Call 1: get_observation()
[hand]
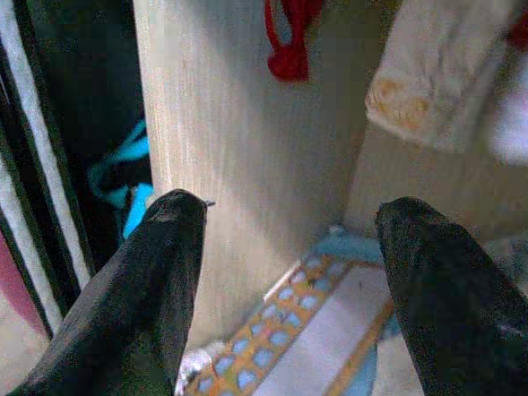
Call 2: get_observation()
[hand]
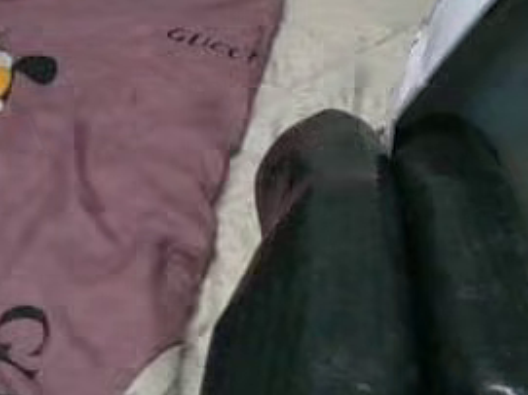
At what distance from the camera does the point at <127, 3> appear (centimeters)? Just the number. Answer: 86.1
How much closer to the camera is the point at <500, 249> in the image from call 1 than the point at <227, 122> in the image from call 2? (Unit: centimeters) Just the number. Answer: 27.2
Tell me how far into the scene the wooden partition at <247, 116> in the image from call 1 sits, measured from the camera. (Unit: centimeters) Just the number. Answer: 41.5
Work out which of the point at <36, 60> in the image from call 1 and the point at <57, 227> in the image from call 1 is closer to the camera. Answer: point at <36, 60> in the image from call 1
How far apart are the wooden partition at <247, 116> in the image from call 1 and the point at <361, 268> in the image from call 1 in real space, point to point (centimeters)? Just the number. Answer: 30.9
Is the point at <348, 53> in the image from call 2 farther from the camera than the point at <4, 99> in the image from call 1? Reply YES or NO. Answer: YES.
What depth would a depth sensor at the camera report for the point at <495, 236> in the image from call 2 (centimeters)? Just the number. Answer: 6.7
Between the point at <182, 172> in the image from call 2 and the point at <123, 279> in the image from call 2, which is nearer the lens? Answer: point at <123, 279> in the image from call 2
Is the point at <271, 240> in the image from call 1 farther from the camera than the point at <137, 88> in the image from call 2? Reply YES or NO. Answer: NO.
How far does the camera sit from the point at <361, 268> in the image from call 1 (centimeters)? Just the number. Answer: 57.1
